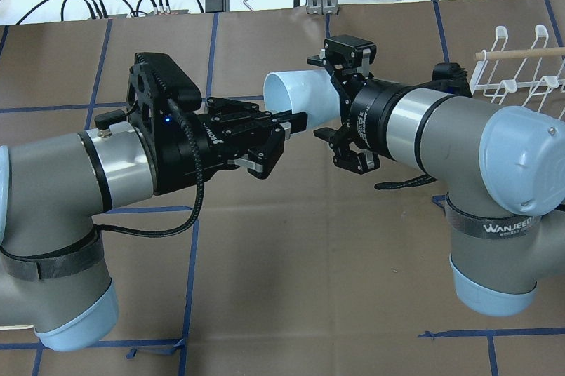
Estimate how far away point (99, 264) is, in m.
0.46
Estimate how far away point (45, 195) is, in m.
0.40
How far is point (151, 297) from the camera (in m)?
0.83
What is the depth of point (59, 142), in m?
0.42
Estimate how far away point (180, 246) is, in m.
0.87
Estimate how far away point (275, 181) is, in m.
0.91
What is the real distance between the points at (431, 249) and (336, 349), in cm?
23.3
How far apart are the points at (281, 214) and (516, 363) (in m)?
0.45
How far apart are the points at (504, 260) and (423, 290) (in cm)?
40.2
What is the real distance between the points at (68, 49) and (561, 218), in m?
1.07
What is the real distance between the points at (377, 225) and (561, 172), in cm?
50.5
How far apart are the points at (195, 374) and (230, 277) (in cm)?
16.5
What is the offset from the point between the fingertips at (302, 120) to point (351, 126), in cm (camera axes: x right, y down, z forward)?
5.2, 1.8, -6.0
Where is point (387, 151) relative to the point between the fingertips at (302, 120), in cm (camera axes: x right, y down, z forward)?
8.4, 4.7, -9.3
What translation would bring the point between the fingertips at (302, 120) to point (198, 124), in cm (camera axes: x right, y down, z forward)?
-9.5, 2.1, -9.5
